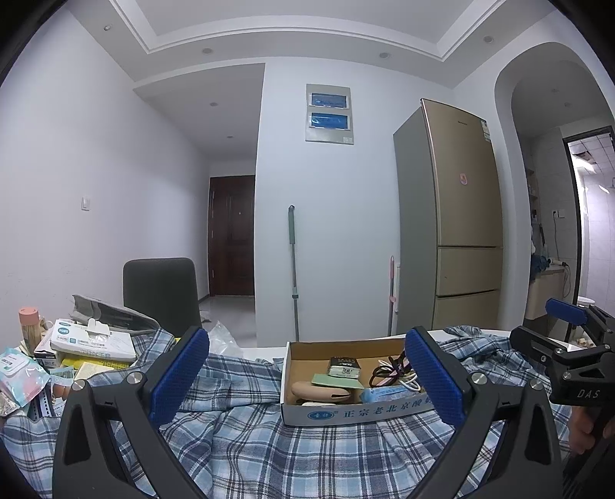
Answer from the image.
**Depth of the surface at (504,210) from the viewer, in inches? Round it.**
~47in.

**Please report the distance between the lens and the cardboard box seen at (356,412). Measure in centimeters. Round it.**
~24cm.

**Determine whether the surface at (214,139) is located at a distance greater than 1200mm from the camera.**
Yep.

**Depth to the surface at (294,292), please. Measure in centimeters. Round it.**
~144cm.

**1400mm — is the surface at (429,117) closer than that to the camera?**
Yep.

